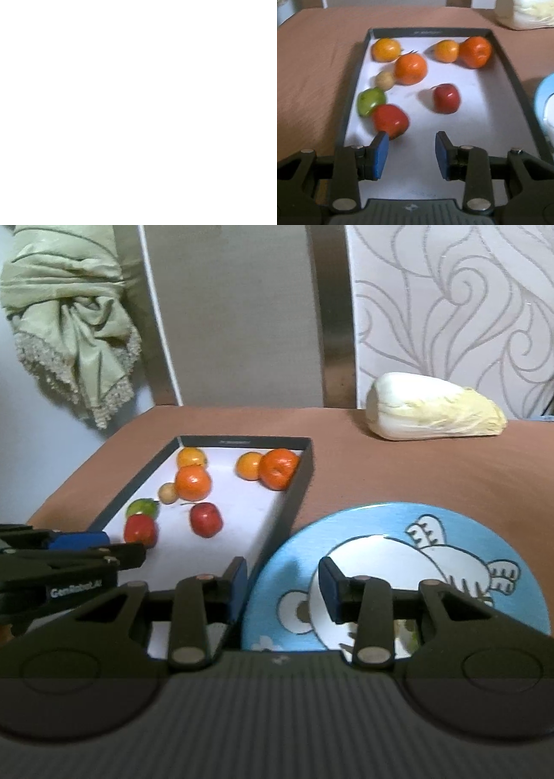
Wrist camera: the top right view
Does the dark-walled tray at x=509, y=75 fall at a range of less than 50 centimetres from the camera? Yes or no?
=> Yes
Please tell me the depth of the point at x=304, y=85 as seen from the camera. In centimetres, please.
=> The depth is 27.2 centimetres.
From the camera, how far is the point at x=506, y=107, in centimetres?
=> Estimated at 24.1 centimetres.
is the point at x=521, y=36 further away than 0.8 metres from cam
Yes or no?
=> No
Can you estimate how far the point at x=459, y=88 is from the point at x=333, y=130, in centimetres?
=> Close to 15.2 centimetres.
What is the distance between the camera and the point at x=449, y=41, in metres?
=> I'd estimate 0.287 metres.
